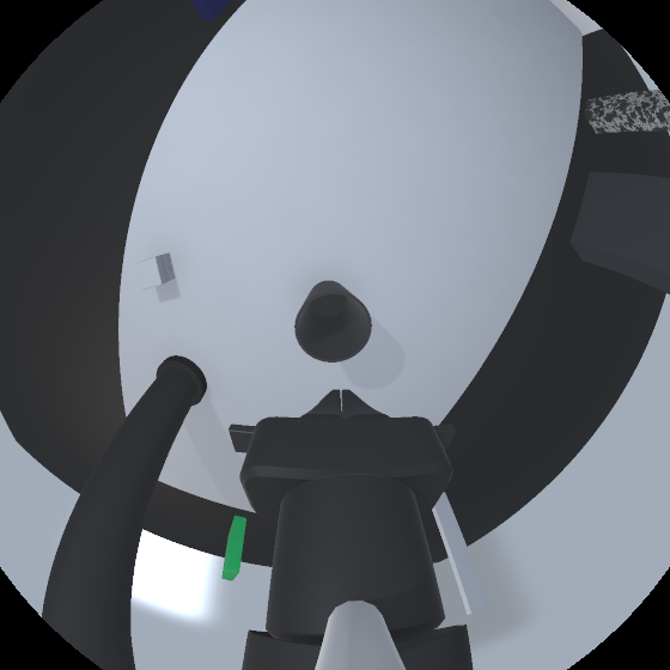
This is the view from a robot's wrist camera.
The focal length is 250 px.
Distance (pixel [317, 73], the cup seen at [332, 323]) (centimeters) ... 34.2
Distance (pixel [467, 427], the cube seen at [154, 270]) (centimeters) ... 186.1
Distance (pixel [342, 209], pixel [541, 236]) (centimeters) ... 34.1
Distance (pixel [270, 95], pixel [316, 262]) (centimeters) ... 24.0
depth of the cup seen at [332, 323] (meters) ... 0.322
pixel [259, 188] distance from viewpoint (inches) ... 10.4
